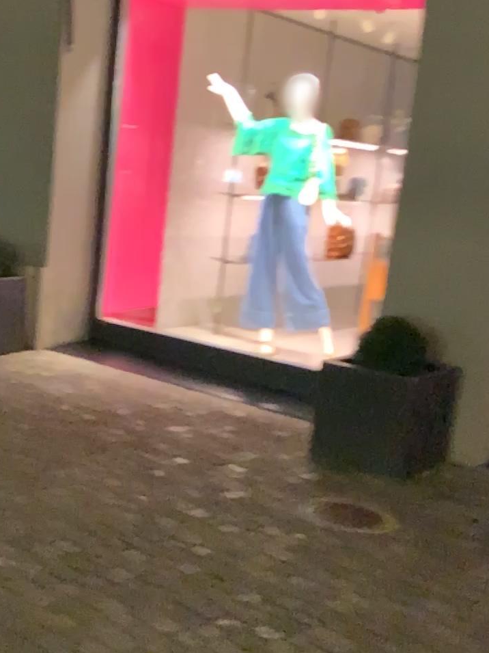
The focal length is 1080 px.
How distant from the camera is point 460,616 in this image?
3.55 metres

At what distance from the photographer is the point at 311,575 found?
3761mm

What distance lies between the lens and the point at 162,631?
3.18 metres

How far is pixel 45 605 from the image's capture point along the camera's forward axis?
327cm

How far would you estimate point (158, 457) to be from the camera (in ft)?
16.2
